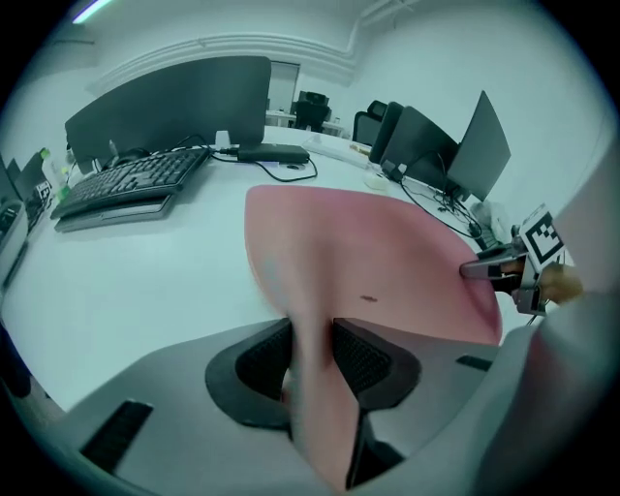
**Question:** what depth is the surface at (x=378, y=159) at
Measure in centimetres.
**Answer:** Somewhere near 46.3 centimetres.

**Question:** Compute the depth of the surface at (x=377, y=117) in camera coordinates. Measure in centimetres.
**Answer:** Approximately 99.2 centimetres.

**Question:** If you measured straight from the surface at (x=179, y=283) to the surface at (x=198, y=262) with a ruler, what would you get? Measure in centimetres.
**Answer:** About 2.9 centimetres, straight-line.

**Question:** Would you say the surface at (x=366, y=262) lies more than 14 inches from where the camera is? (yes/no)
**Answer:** No

